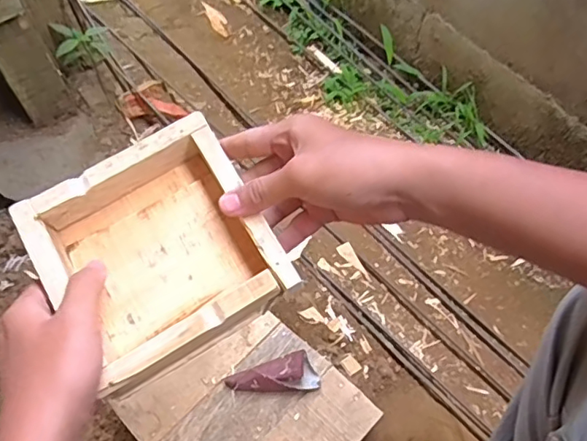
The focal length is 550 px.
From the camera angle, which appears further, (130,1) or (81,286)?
(130,1)

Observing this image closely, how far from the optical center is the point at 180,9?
1.500m

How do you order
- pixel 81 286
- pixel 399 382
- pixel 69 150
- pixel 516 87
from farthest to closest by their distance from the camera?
pixel 69 150 > pixel 516 87 > pixel 399 382 > pixel 81 286

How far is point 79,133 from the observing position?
119.2cm

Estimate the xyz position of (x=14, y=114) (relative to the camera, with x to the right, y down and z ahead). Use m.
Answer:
(-0.571, -0.214, 1.158)

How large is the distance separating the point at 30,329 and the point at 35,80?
885mm

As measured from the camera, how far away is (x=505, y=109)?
105.1cm

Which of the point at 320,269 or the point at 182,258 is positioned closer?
the point at 182,258

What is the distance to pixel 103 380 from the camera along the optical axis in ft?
1.132

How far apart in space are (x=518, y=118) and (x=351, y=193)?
80.4 centimetres

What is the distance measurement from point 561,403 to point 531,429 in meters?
0.057

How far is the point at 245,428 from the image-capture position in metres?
0.665

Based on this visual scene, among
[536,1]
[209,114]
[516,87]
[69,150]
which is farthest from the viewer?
[209,114]

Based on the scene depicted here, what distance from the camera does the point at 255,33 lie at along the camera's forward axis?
1.459 meters

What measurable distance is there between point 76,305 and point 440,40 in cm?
99.5

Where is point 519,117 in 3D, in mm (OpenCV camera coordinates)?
(425, -193, 1026)

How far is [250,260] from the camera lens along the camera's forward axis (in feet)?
1.320

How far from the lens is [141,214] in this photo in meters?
0.414

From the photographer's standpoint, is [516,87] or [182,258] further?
[516,87]

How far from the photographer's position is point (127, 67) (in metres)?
1.289

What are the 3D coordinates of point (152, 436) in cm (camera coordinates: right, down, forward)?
(-17.3, 26.7, 67.0)

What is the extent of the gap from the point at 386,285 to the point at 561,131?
0.410 metres

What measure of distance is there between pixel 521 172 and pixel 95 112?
107.9 centimetres
